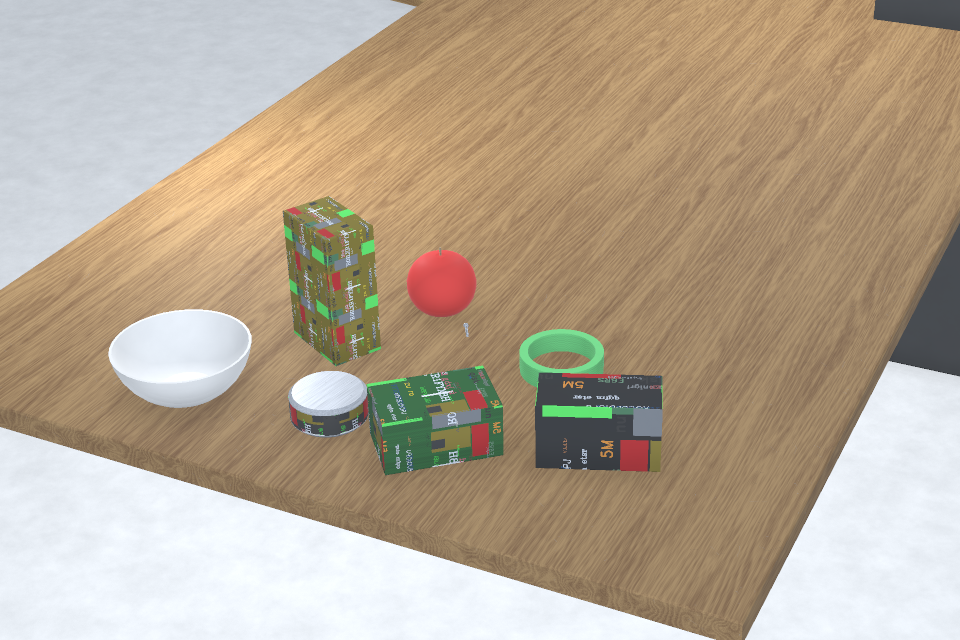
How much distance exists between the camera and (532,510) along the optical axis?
1622 millimetres

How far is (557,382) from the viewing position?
5.508ft

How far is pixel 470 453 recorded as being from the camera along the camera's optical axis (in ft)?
5.55

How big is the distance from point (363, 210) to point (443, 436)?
23.64 inches

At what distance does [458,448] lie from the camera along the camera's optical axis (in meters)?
1.68

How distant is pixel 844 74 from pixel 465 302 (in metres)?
0.94

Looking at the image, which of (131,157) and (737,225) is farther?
(131,157)

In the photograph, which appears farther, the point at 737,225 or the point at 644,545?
the point at 737,225

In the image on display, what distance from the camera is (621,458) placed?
166.7 cm

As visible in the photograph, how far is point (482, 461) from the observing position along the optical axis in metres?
1.70

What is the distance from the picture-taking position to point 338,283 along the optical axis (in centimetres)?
181.3

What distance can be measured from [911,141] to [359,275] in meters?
0.94

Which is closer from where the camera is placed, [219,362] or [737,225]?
[219,362]

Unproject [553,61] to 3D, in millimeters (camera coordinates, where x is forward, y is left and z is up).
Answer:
(2638, -118, 416)

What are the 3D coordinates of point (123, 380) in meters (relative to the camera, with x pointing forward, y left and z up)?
(1.758, 0.383, -0.065)

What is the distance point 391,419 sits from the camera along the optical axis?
165.3 centimetres

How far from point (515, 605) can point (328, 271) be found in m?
0.88
